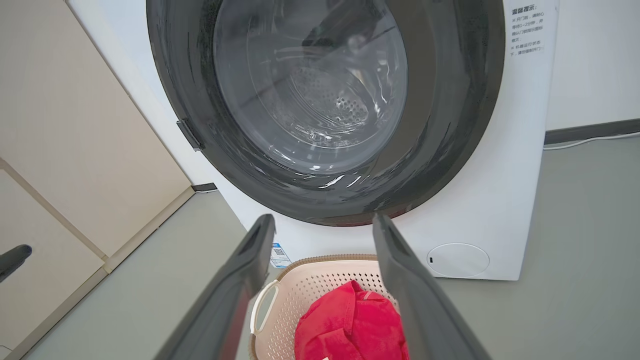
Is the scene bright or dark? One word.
Bright

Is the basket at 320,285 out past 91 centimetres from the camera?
no

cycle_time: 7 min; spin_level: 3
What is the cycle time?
The cycle time is 7 minutes.

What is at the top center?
It is the round door of a front-loading washing machine.

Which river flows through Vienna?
The Danube

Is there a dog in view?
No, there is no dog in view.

